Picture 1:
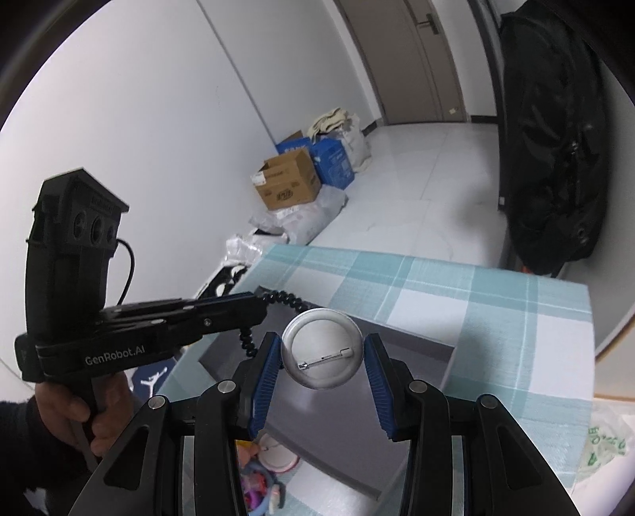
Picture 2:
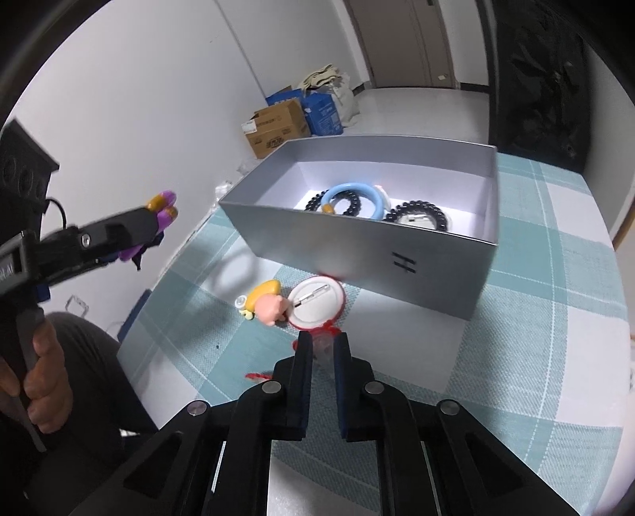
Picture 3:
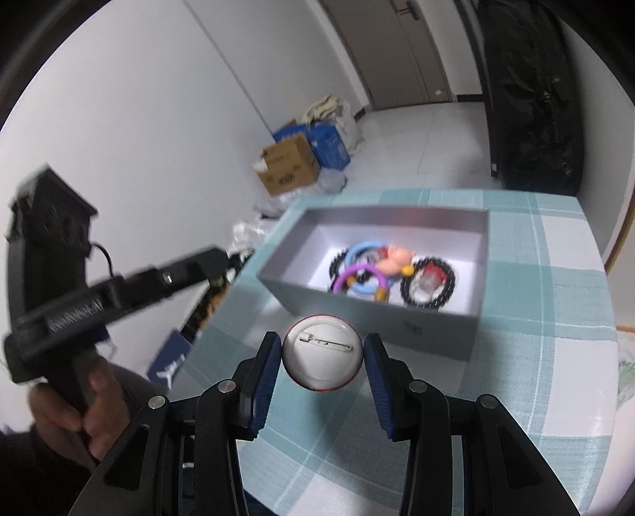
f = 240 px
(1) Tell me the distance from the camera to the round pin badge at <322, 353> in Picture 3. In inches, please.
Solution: Roughly 4.3in from the viewpoint.
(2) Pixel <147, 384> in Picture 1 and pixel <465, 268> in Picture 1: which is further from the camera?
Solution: The farther one is pixel <147, 384> in Picture 1.
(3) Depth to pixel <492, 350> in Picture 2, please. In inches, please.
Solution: 4.2in, roughly.
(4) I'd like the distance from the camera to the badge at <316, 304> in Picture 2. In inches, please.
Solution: Its depth is about 6.3in.
